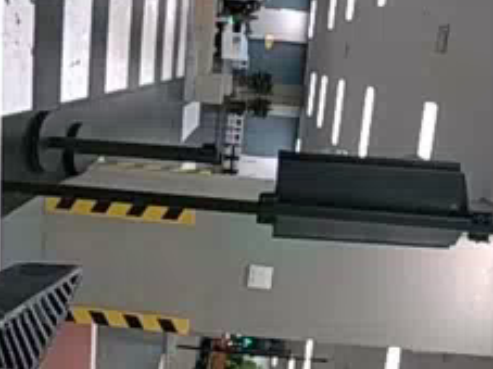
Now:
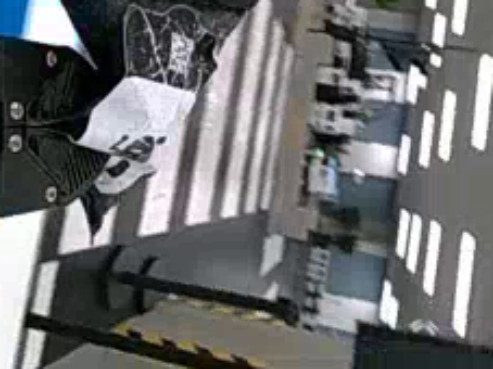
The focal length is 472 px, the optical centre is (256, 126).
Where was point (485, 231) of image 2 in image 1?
[383, 82]
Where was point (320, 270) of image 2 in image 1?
[236, 134]
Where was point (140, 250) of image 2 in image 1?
[62, 117]
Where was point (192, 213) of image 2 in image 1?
[109, 81]
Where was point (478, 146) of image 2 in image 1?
[379, 3]
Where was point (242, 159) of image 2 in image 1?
[154, 26]
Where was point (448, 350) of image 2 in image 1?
[355, 165]
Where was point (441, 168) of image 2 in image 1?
[346, 27]
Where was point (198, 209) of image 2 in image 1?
[115, 76]
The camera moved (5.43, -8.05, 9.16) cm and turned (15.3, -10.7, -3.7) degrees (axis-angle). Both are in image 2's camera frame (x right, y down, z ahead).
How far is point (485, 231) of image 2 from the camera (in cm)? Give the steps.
In image 1: (383, 82)
Lens distortion: small
With the camera's turn undone = (383, 82) rotated by (-15.3, 10.7, 3.7) degrees = (485, 223)
Parallax in y = 223 − 231 = -8 px, too small to triangulate
Depth by eye ≈ 536.4 cm
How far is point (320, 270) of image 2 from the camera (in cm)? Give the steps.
In image 1: (236, 134)
Lens distortion: small
With the camera's turn undone = (236, 134) rotated by (-15.3, 10.7, 3.7) degrees = (321, 266)
Parallax in y = 266 − 270 = -4 px, too small to triangulate
Depth by eye ≈ 1219.6 cm
